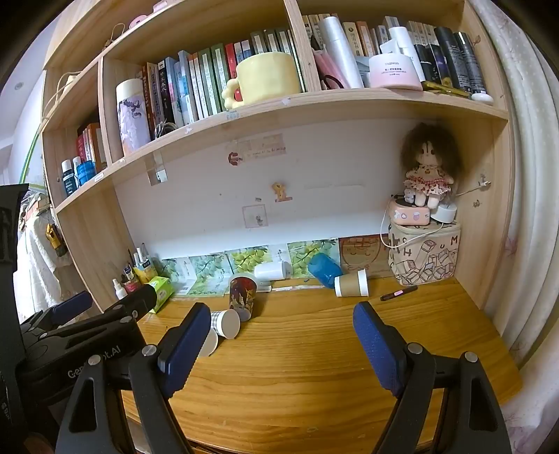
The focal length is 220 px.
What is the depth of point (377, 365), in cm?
8.4
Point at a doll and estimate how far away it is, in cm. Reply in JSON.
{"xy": [432, 163], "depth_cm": 39.8}
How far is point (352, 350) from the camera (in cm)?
38.5
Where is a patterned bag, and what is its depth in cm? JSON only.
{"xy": [428, 259], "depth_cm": 46.8}
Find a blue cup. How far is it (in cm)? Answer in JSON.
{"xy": [321, 265], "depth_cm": 61.7}
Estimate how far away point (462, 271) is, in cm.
43.4
